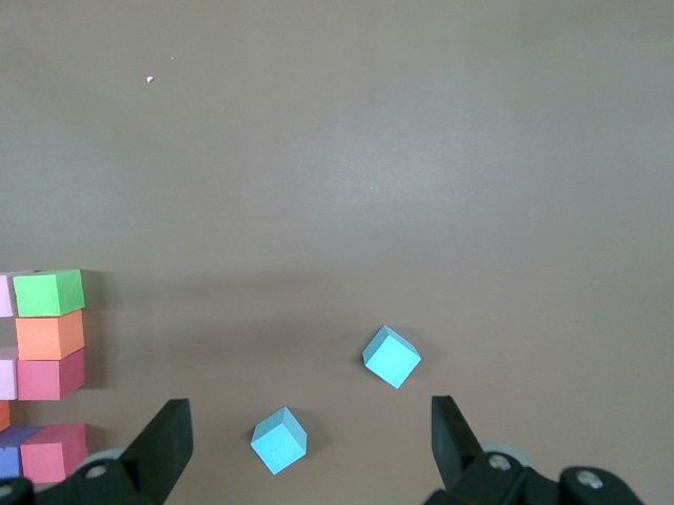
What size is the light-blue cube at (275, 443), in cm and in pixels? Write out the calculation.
True size: about 7.4 cm
Edge pixels: (259, 455), (300, 426)
Apparent size = sqrt((300 - 259)^2 + (455 - 426)^2) = 50 px
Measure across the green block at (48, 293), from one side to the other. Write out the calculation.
True size: about 6.1 cm
Edge pixels: (47, 272), (50, 315)
Apparent size = sqrt((50 - 47)^2 + (315 - 272)^2) = 43 px
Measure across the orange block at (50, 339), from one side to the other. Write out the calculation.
True size: about 6.0 cm
Edge pixels: (48, 318), (52, 359)
Apparent size = sqrt((52 - 48)^2 + (359 - 318)^2) = 41 px
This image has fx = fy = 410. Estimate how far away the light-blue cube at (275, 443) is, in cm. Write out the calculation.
Distance = focal length * true size / apparent size = 410 * 7.4 / 50 = 60.7 cm
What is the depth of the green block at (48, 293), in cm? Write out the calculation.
Distance = focal length * true size / apparent size = 410 * 6.1 / 43 = 58.2 cm
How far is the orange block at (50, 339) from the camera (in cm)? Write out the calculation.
Distance = focal length * true size / apparent size = 410 * 6.0 / 41 = 60.0 cm
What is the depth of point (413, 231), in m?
0.632
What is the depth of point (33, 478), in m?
0.601
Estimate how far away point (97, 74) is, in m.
0.599
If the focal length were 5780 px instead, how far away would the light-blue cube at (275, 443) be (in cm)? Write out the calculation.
Distance = focal length * true size / apparent size = 5780 * 7.4 / 50 = 855.4 cm
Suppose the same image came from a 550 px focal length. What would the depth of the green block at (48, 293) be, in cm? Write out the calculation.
Distance = focal length * true size / apparent size = 550 * 6.1 / 43 = 78.0 cm
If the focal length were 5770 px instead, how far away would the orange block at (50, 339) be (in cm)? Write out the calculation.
Distance = focal length * true size / apparent size = 5770 * 6.0 / 41 = 844.4 cm
